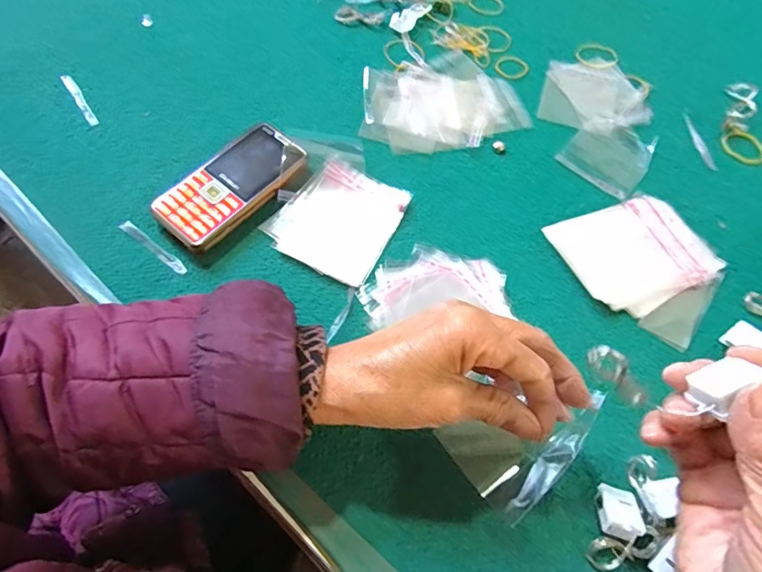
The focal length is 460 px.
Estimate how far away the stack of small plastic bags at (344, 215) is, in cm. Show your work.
Edge pixels: (263, 223), (367, 279)
Actual size across the line of sight ≈ 9.4 cm
Size in the image = √((367 − 263)² + (279 − 223)²) = 118 px
Depth = focal length × actual size / size in the image = 460 × 9.4 / 118 = 36.6 cm
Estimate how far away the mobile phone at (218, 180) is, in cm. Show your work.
Edge pixels: (169, 233), (293, 141)
Actual size across the line of sight ≈ 12.5 cm
Size in the image = √((293 − 169)² + (233 − 141)²) = 154 px
Depth = focal length × actual size / size in the image = 460 × 12.5 / 154 = 37.3 cm
